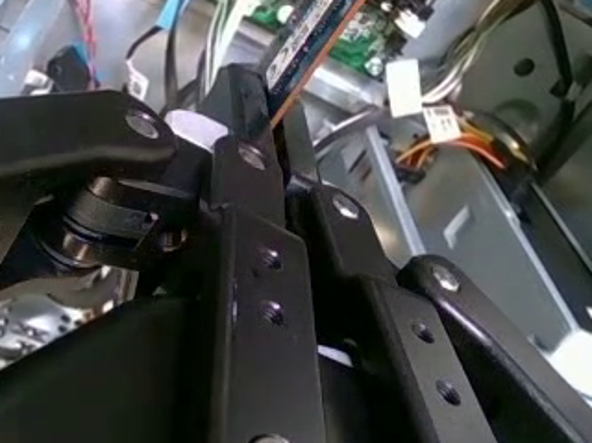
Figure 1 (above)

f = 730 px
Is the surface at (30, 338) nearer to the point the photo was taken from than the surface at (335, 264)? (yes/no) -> no
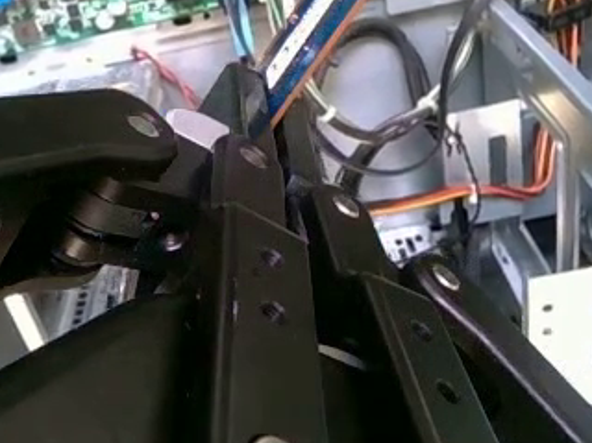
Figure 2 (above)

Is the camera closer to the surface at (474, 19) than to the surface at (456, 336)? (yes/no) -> no
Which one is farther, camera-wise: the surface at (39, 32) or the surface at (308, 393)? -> the surface at (39, 32)
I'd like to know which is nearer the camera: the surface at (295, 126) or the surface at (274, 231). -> the surface at (274, 231)
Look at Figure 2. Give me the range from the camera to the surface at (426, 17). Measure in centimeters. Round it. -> 34cm
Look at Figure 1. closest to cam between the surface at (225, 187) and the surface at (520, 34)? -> the surface at (225, 187)
